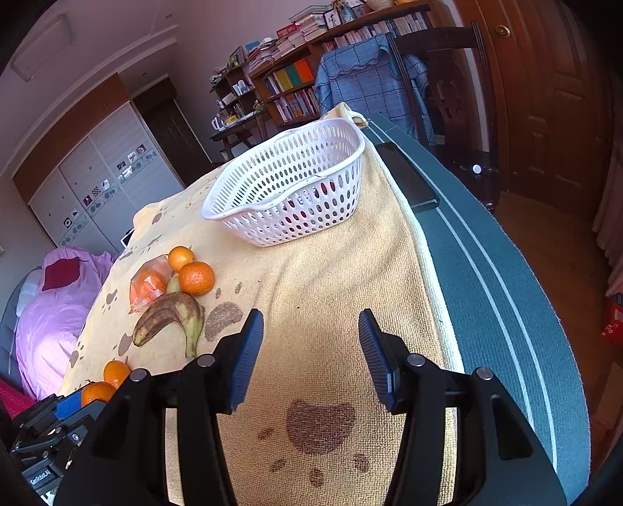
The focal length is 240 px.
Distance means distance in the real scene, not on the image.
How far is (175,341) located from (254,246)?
0.452ft

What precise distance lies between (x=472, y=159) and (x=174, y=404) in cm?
97.6

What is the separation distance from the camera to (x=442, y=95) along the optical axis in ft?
2.276

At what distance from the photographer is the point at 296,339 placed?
0.163 m

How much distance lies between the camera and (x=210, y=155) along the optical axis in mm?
4635

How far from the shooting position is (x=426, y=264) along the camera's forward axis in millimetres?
156

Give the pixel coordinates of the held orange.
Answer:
(97, 393)

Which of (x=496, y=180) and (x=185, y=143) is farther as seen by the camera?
(x=185, y=143)

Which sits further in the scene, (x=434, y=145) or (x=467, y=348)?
(x=434, y=145)

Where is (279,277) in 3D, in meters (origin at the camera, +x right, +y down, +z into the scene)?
(-0.027, 0.020, 0.215)

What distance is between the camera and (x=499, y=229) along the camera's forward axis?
0.156 meters

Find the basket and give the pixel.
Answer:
(291,186)

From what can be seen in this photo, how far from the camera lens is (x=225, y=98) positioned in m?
2.336

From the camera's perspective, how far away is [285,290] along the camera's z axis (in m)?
0.198

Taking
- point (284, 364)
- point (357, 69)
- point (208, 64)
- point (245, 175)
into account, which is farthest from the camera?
point (208, 64)

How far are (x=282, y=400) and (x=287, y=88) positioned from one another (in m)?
2.037

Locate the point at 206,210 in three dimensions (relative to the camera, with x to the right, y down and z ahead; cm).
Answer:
(-9.9, -4.3, 21.4)

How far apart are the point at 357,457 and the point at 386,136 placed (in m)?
0.418

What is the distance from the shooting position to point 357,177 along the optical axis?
0.190 metres
